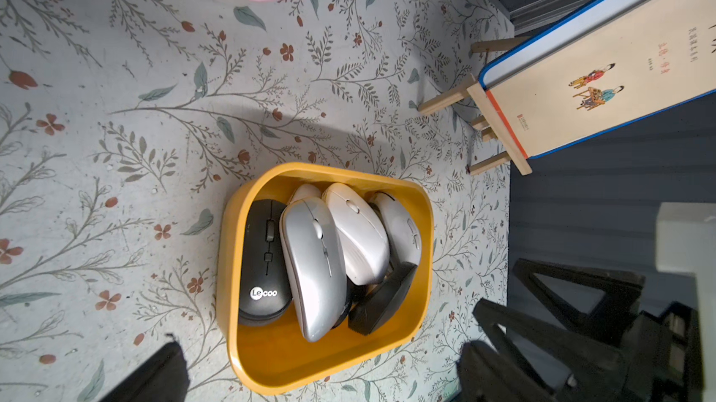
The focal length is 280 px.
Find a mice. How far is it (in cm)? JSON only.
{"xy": [311, 243], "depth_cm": 21.7}
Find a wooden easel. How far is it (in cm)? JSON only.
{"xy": [488, 123], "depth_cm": 42.3}
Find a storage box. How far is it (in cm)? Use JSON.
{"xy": [260, 354], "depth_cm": 24.3}
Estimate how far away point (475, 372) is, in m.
0.086
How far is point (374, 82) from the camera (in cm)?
36.0
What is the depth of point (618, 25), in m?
0.291
